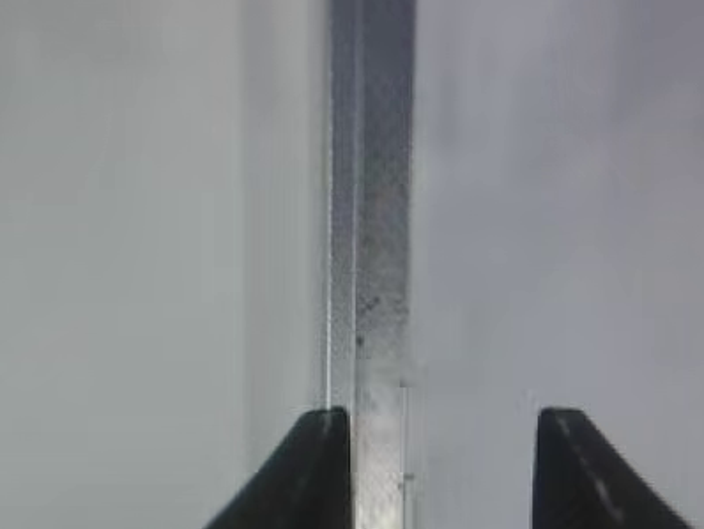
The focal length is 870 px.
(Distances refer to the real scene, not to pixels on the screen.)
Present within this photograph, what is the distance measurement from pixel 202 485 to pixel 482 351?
0.225 ft

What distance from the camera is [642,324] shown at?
0.192 metres

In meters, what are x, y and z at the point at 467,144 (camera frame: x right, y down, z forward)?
(0.024, -0.025, 0.181)

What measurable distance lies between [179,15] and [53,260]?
56 millimetres

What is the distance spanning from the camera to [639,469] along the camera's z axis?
0.199 metres

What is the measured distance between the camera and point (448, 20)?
0.575 ft

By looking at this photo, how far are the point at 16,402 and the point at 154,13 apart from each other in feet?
0.281

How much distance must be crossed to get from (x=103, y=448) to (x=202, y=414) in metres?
0.022

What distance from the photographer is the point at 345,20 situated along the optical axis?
0.176 meters

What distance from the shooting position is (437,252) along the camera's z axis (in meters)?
0.185

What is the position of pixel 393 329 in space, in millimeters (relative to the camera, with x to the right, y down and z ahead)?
(9, 14, 188)

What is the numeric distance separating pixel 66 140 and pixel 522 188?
94 millimetres

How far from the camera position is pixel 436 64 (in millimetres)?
177

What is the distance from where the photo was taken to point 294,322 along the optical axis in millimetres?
191

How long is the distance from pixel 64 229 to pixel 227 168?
0.035m

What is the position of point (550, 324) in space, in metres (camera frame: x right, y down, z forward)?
(0.044, 0.013, 0.190)

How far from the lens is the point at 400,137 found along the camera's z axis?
0.179 meters

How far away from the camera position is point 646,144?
183mm
